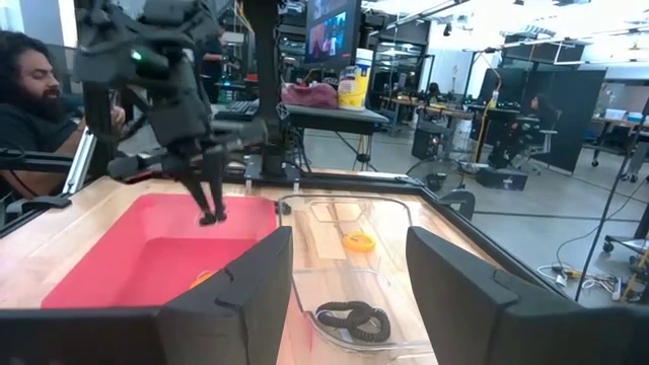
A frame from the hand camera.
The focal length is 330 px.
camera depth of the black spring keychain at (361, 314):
37.1 cm
